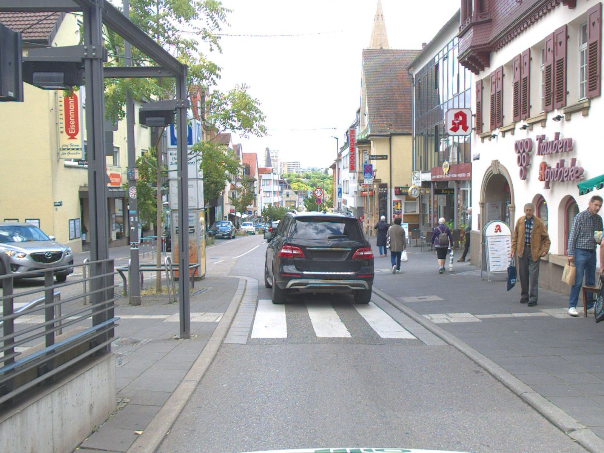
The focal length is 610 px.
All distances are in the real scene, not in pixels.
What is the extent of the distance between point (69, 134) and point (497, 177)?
18.9 meters

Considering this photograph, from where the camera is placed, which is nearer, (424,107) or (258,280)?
(258,280)

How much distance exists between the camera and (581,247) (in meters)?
9.57

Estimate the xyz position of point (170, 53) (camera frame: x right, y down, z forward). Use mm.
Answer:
(-1518, -1902, 7113)

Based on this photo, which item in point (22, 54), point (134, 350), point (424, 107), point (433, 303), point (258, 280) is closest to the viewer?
point (22, 54)

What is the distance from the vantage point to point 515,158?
49.5ft

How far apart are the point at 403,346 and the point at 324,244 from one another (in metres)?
3.38

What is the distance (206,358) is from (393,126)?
40.5 metres

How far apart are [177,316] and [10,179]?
65.5ft

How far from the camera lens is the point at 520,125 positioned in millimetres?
14643

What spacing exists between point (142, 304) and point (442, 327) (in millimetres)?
5685

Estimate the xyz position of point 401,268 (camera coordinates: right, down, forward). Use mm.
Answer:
(3009, 1193, 18233)

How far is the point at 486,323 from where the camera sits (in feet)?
30.1

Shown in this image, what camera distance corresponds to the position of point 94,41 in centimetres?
493

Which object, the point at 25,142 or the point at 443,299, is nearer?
the point at 443,299

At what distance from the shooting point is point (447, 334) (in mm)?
8435

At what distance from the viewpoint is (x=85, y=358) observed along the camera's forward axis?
14.2 feet

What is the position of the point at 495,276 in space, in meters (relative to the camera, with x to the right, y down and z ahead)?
(5.07, 1.25, 15.71)

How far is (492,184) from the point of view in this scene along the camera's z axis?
17.5 meters

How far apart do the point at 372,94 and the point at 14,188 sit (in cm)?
2825

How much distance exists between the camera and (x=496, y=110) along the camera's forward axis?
53.9 feet

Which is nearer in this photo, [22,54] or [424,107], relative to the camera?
[22,54]

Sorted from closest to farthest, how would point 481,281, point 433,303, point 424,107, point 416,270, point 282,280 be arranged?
point 282,280, point 433,303, point 481,281, point 416,270, point 424,107
